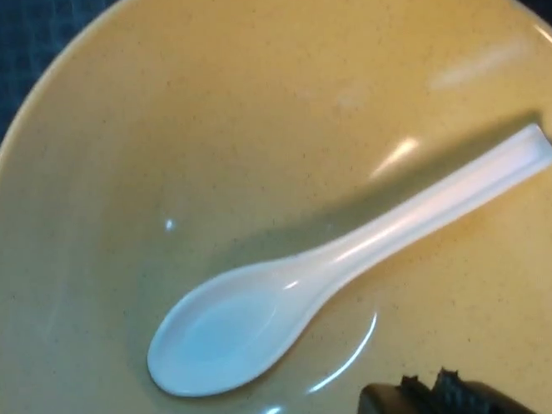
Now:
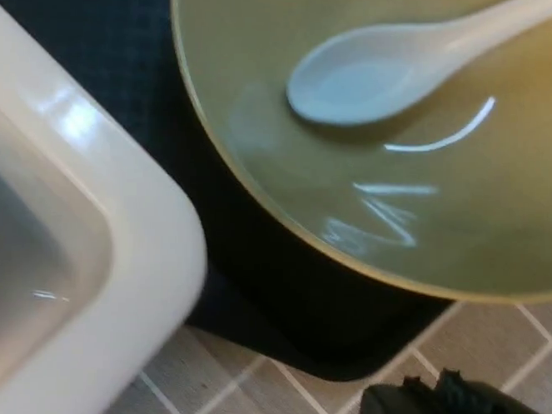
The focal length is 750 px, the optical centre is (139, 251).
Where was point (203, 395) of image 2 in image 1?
out of view
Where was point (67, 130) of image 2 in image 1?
out of view
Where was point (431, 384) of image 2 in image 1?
on the gripper
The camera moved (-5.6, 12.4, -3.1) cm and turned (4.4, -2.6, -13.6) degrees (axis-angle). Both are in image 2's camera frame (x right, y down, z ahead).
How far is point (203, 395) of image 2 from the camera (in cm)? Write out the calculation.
Same point in image 1: out of view, so can't triangulate
Depth by eye ≈ 33.0 cm
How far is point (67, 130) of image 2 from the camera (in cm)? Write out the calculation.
Same point in image 1: out of view, so can't triangulate
Depth by eye ≈ 19.0 cm
